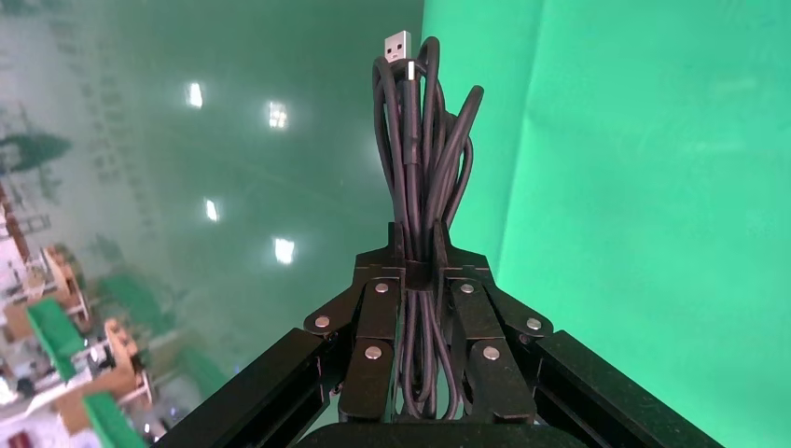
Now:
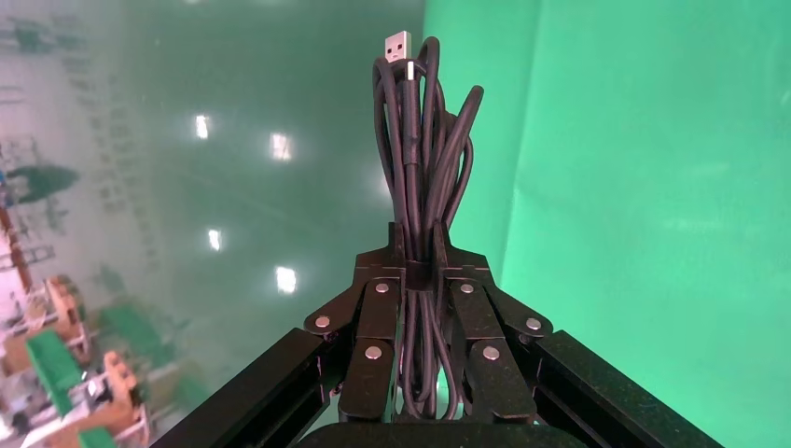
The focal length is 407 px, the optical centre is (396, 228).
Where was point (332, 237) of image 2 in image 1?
[331, 206]
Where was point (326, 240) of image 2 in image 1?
[325, 209]
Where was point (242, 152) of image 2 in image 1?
[239, 119]
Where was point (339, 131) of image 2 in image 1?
[339, 96]
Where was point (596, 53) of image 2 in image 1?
out of view
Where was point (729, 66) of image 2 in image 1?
out of view
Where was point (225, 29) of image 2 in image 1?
out of view
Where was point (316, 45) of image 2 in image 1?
[315, 5]
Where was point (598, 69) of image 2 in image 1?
out of view
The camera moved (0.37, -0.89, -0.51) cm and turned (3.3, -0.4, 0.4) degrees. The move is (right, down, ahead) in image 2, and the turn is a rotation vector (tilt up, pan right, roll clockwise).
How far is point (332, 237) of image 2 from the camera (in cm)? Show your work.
Same point in image 1: (331, 206)
Lens distortion: small
Without the rotation = (331, 206) rotated by (-3.3, 0.4, -0.4) degrees = (334, 230)
Disparity in y = 230 - 237 = -7 px, too small to triangulate
Depth by eye: about 54.7 cm
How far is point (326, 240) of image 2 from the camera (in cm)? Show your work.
Same point in image 1: (325, 209)
Lens distortion: small
Without the rotation = (325, 209) rotated by (-3.3, 0.4, -0.4) degrees = (328, 233)
Disparity in y = 233 - 240 = -7 px, too small to triangulate
Depth by eye: about 55.7 cm
